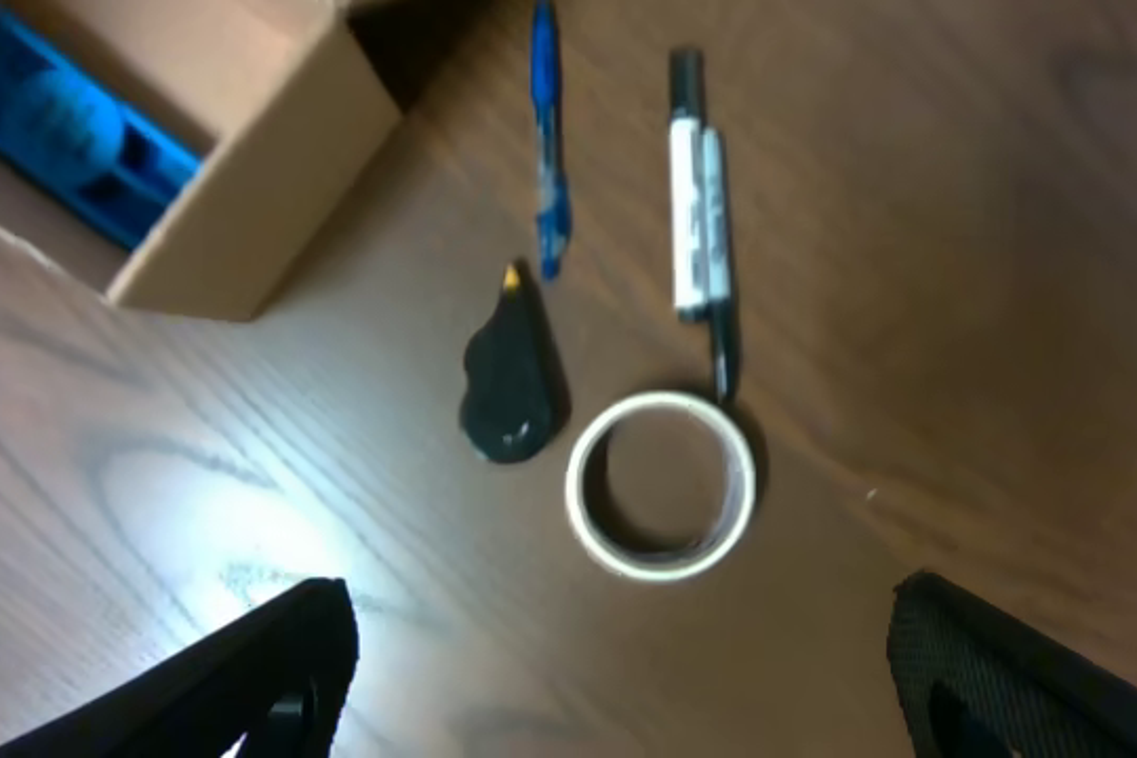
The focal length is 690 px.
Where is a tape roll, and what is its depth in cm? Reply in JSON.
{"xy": [674, 565], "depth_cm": 33.0}
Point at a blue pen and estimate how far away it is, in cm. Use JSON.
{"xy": [552, 196], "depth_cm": 34.7}
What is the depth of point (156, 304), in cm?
26.5
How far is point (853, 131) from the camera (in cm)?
35.6
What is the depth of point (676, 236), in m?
0.341
